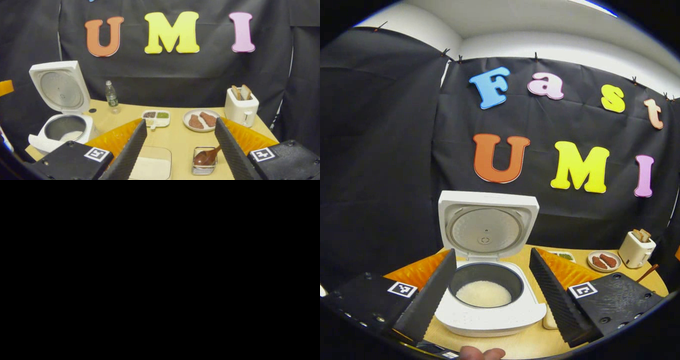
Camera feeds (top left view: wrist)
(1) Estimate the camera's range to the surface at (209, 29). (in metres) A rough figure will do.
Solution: 0.75 metres
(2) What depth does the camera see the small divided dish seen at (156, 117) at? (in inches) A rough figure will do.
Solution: 29 inches
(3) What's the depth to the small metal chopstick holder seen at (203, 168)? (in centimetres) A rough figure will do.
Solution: 34 centimetres
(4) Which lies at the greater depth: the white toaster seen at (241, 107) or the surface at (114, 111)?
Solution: the surface at (114, 111)
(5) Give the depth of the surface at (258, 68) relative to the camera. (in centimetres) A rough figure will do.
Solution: 77 centimetres
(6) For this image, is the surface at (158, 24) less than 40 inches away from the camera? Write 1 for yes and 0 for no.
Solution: 1
